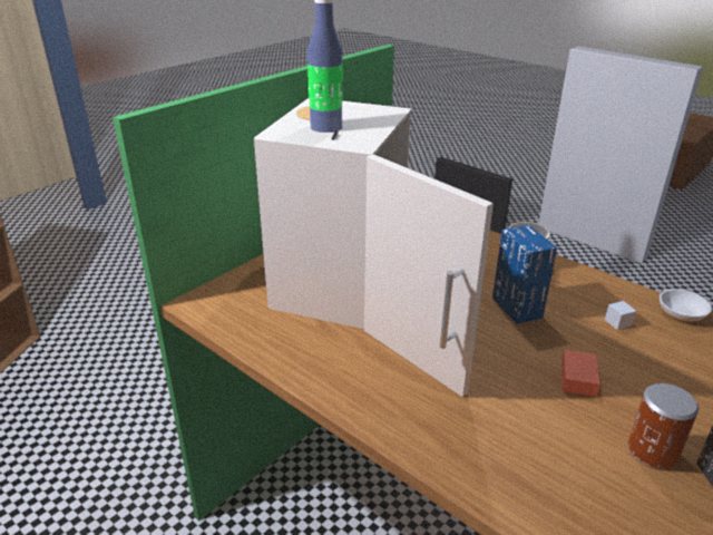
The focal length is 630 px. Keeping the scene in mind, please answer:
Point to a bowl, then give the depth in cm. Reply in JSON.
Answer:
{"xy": [684, 304], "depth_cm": 129.4}

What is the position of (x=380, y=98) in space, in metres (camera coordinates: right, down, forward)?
(0.061, -0.430, 1.594)

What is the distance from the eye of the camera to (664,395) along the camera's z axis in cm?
91.8

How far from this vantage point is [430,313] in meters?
1.050

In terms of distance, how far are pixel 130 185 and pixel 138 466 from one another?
3.274 feet

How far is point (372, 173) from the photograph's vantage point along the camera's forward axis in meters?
1.033

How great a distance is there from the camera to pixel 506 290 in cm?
125.8

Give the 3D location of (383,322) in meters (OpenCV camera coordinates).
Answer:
(0.051, 0.102, 1.160)

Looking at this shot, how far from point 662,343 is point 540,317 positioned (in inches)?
8.93

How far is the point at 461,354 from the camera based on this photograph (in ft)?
3.371

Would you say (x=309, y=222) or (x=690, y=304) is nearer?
(x=309, y=222)

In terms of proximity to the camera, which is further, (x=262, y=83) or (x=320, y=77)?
(x=262, y=83)

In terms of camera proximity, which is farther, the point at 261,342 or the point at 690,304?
the point at 690,304

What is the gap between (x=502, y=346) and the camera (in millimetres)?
1186

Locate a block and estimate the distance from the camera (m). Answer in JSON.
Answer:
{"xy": [579, 372], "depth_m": 1.080}

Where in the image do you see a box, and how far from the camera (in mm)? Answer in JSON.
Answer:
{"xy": [524, 273], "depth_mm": 1184}

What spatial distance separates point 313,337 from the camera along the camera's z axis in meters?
1.205

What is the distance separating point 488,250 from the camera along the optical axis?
1.491 meters

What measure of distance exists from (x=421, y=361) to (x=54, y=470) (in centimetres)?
125.3

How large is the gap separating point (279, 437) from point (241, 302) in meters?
0.641
